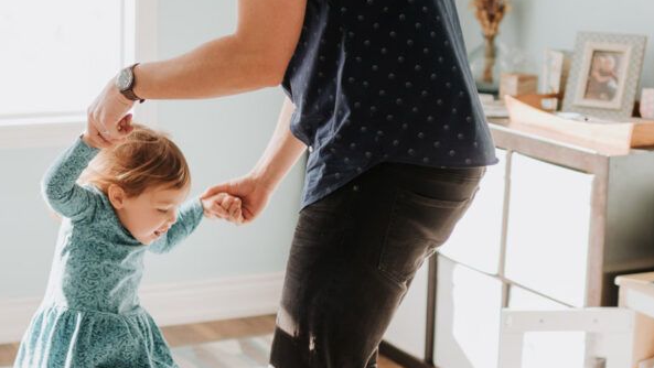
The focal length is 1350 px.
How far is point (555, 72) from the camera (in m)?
3.600
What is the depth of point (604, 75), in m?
3.412
